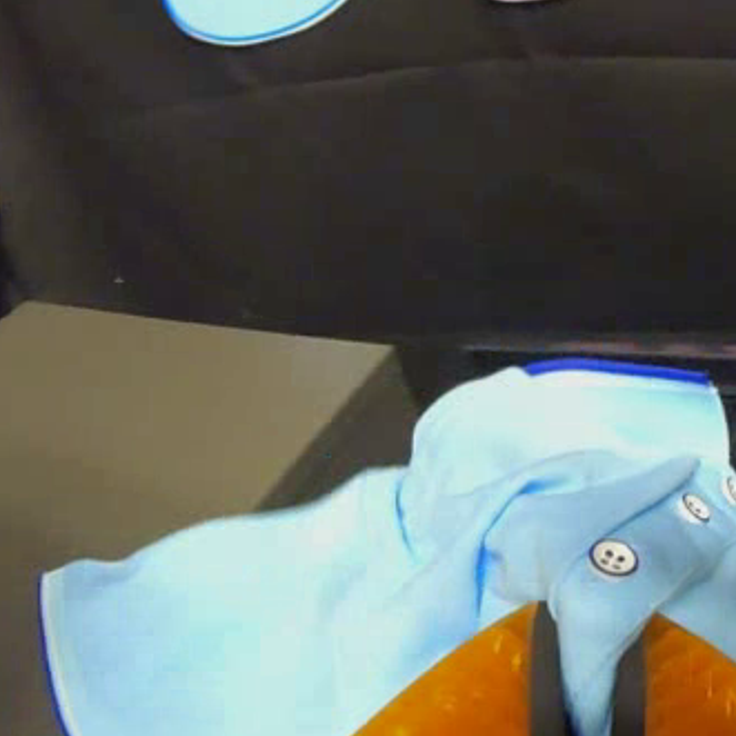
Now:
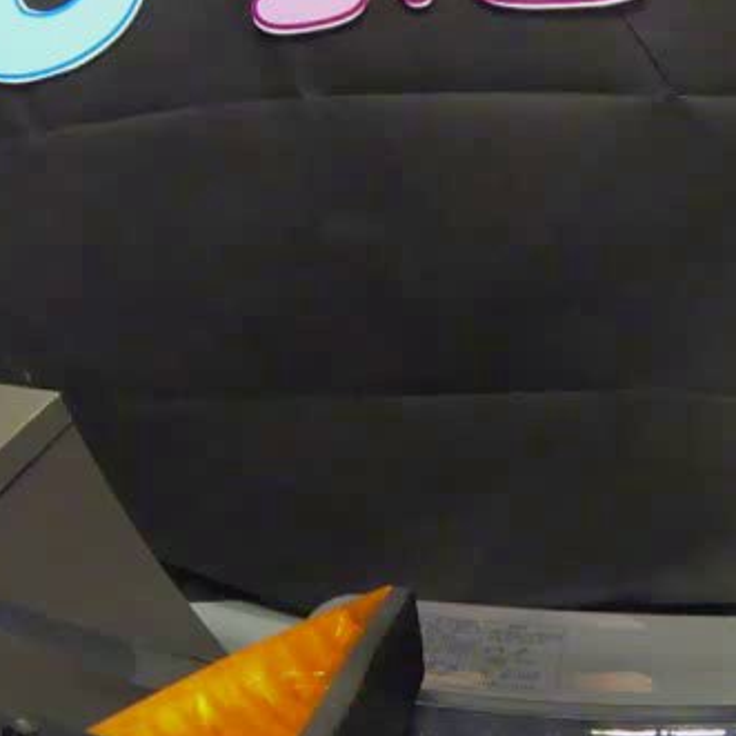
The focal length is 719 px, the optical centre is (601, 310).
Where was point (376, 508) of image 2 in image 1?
hidden
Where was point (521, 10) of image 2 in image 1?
out of view
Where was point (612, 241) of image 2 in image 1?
out of view
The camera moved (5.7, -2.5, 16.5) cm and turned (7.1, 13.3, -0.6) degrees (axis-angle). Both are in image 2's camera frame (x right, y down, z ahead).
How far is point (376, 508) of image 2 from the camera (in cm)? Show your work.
In image 1: hidden, so can't triangulate
Depth ~ 71.9 cm
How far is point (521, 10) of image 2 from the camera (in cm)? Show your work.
In image 1: out of view, so can't triangulate
Depth ~ 49.9 cm
